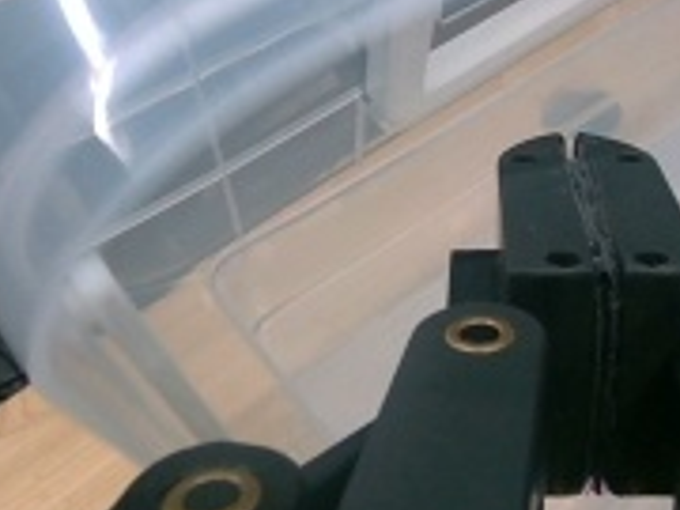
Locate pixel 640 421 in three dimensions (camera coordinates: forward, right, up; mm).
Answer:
(87, 33, -19)

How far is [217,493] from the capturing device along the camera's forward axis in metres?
0.068

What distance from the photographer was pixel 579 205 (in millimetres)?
102

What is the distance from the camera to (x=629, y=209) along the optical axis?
0.098 metres

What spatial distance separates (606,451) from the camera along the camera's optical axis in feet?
0.293

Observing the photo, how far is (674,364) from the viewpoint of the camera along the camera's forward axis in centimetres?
8.5

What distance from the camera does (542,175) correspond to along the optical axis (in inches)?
4.55

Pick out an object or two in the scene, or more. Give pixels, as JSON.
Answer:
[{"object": "lid", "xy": [183, 1]}]

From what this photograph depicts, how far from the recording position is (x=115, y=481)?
401 mm

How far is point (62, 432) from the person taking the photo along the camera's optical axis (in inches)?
16.99
